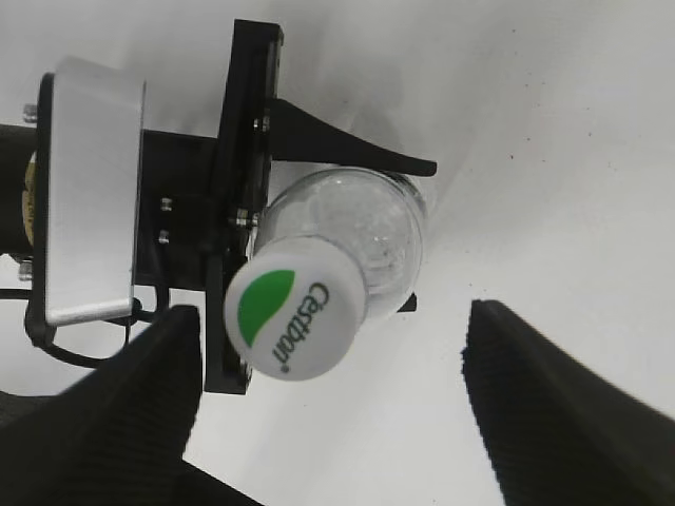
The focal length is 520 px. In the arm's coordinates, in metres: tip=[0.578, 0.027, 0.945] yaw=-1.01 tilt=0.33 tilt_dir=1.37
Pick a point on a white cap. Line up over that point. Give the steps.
White cap: at (296, 306)
Spot straight below the gripper: (335, 342)
Gap right in the image ≈ -0.008 m
Gap up in the image ≈ 0.010 m
Image right, in the arm's axes = (cos(yaw), sin(yaw)) = (cos(-1.01), sin(-1.01)) = (0.532, -0.847)
Image up, in the arm's axes = (-sin(yaw), cos(yaw)) = (0.847, 0.532)
Move = gap right * image right + gap up * image up = -0.008 * (0.532, -0.847) + 0.010 * (0.847, 0.532) = (0.004, 0.012) m
New position = tip + move = (0.578, 0.027) + (0.004, 0.012) = (0.582, 0.039) m
Length of the move = sqrt(0.004^2 + 0.012^2) = 0.013 m
Lined up already (within 0.02 m)? 0.013 < 0.02, so yes
